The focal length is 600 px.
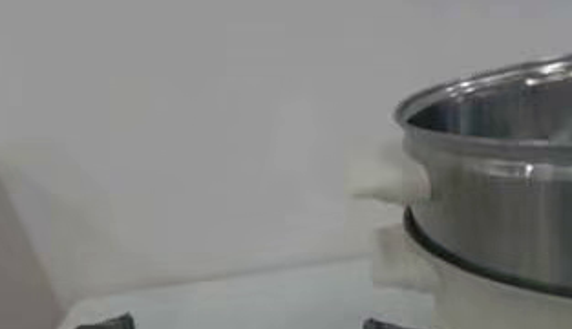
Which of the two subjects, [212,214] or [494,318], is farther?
[212,214]

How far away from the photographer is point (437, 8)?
2.197 ft

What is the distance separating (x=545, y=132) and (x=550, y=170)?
0.777ft

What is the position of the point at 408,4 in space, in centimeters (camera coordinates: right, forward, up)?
(13.0, 66.9, 17.2)

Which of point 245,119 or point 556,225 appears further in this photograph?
point 245,119

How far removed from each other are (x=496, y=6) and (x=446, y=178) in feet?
1.375

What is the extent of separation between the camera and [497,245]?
0.974ft

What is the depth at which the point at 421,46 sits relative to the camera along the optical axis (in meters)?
0.678

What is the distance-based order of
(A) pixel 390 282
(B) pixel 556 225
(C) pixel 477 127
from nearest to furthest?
1. (B) pixel 556 225
2. (A) pixel 390 282
3. (C) pixel 477 127

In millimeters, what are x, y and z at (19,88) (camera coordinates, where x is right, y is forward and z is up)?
(-313, 679, 89)

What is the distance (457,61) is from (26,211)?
1.752ft

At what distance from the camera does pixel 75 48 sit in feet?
2.203

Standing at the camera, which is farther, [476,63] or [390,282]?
[476,63]

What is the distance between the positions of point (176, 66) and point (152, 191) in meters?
0.150

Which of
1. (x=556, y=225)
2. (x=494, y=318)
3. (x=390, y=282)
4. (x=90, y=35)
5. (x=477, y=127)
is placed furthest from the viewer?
(x=90, y=35)

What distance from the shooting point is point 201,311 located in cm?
65.2

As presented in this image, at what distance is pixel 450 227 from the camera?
323 mm

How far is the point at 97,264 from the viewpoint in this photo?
2.387ft

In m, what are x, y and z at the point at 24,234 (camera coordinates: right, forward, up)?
(-0.326, 0.719, -0.087)

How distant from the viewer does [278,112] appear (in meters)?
0.690

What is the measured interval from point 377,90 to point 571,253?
43.5 centimetres

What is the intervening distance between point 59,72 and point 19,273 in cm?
26.2

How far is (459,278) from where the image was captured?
1.059ft
